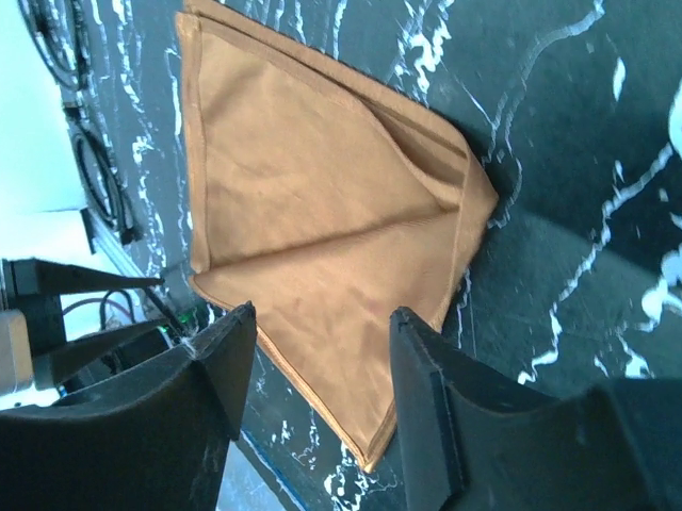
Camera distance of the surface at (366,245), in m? 0.239 metres
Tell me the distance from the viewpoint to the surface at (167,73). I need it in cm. 35.4 centimetres
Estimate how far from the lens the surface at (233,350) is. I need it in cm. 11.6 centimetres
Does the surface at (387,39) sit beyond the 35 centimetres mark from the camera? no
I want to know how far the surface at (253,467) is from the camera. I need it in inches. 22.7 inches
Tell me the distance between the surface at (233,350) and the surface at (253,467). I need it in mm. 527 millimetres
